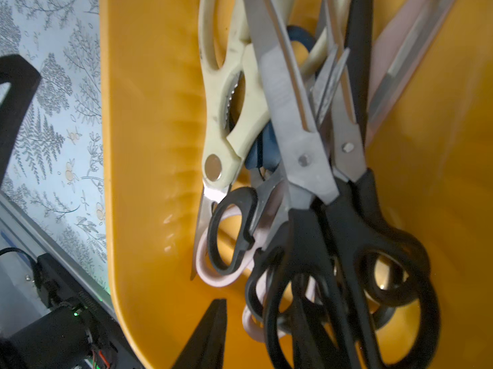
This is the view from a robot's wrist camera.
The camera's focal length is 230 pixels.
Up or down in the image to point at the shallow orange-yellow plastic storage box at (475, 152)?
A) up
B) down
A
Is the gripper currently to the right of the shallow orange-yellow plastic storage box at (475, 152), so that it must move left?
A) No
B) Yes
A
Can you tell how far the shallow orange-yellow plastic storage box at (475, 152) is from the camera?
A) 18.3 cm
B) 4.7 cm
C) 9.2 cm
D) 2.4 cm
C
